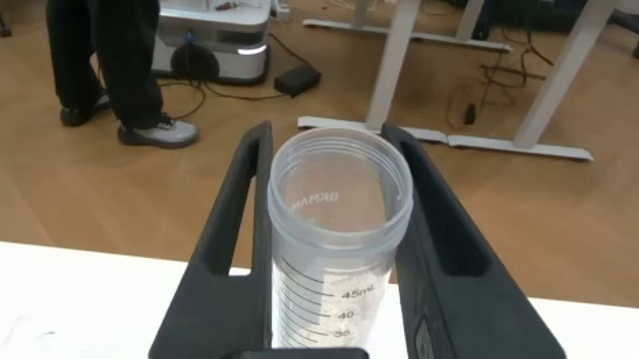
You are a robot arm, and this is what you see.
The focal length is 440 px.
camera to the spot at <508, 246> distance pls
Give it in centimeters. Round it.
I'd say 143cm.
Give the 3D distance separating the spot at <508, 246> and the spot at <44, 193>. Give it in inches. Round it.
That's roughly 57in.
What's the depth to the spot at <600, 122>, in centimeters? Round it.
208cm, roughly.
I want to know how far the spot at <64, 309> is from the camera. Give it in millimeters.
It's about 319mm away.
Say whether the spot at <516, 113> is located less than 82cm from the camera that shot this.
no
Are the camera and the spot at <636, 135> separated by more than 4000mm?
no
